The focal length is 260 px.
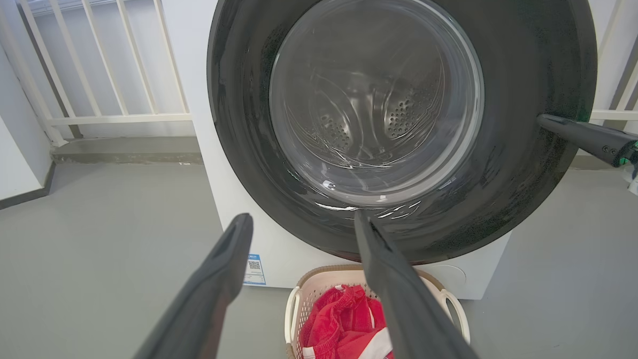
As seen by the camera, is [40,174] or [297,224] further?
[40,174]

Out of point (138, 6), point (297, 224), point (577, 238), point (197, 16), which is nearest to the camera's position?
point (197, 16)

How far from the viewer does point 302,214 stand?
46.4cm

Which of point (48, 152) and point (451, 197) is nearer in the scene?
point (451, 197)

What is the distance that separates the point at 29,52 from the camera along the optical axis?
1.209 meters

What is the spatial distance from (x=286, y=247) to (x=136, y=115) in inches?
51.41

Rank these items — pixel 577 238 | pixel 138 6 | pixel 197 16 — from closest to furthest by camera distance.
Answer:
1. pixel 197 16
2. pixel 577 238
3. pixel 138 6

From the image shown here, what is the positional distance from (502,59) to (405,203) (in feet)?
0.776

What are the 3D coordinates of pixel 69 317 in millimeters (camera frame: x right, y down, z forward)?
(-608, 337, 597)

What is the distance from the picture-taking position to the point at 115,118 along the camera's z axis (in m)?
1.374

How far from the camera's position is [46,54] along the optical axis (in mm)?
1213

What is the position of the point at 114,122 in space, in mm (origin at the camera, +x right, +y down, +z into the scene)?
(-1139, -319, 1386)

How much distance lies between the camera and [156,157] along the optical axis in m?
1.322

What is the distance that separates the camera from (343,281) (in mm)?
542

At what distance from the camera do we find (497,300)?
603 mm

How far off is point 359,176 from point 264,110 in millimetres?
198

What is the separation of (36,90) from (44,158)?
40.6 centimetres

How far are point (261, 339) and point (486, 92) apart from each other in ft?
1.972

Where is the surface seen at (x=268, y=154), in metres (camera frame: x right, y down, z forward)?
(-0.084, -0.041, 0.438)

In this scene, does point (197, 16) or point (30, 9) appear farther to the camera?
point (30, 9)

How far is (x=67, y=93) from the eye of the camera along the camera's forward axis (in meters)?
1.345

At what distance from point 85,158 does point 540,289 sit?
2.026 metres

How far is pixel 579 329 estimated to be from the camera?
529 mm
